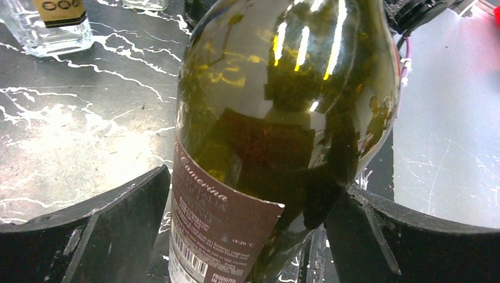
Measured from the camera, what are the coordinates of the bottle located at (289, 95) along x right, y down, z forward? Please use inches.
[0.4, -0.5, 2.4]
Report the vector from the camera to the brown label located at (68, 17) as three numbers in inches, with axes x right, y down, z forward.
[-6.2, -4.4, 8.9]
